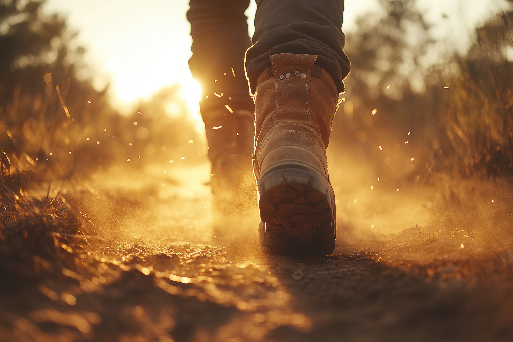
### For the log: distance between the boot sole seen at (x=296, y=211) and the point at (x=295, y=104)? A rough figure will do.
18cm or so.

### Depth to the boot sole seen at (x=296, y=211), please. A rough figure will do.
Its depth is about 47cm.

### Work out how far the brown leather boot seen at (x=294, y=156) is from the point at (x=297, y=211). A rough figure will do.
It's about 7cm.

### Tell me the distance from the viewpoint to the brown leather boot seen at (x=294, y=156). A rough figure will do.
It's 49cm away.

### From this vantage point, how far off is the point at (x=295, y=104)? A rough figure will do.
Estimated at 57cm.

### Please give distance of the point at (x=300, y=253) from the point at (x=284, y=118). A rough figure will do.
The distance is about 20cm.

